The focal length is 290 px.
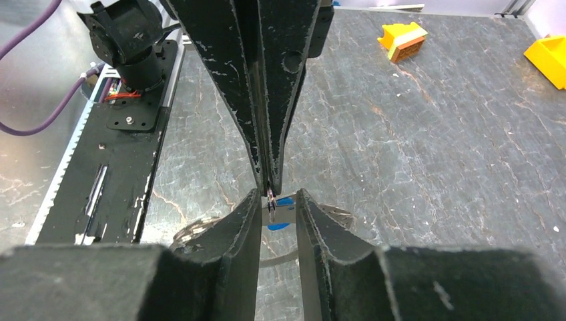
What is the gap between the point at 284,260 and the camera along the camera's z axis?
352 millimetres

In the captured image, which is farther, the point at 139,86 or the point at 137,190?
the point at 139,86

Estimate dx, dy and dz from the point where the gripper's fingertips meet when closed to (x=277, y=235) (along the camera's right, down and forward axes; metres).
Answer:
(-0.003, 0.077, 0.217)

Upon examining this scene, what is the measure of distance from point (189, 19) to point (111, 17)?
1.062ft

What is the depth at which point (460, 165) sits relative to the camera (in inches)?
16.98

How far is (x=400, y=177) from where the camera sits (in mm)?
416

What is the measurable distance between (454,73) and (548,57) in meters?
0.170

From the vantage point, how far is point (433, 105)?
48.6 centimetres

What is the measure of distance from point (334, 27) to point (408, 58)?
15.6cm

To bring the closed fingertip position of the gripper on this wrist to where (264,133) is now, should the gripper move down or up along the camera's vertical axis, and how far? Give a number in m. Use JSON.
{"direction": "up", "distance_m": 0.030}

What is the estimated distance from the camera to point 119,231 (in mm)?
359

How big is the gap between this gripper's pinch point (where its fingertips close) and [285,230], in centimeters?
23.2

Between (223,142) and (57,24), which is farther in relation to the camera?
(57,24)

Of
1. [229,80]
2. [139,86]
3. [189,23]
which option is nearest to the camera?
[189,23]

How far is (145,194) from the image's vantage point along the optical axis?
0.384 m

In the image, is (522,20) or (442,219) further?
(522,20)

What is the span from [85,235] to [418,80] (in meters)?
0.563

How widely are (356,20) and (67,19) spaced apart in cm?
56.2

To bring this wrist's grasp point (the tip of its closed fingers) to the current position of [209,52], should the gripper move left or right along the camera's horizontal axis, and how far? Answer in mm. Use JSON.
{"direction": "left", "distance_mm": 25}

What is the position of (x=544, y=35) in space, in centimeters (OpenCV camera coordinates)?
(55.5, -26.5, 60.7)

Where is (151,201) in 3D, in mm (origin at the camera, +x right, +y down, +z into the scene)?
(-172, 53, 380)

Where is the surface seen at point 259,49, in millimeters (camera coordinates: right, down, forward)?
(-8, -42, 107)

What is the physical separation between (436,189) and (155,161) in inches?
15.79

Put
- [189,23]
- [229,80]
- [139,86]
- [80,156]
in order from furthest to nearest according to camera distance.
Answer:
[139,86] > [80,156] > [229,80] > [189,23]

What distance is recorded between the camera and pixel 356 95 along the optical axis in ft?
1.602

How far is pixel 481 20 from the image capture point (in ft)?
2.003

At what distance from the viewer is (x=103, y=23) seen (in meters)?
0.334
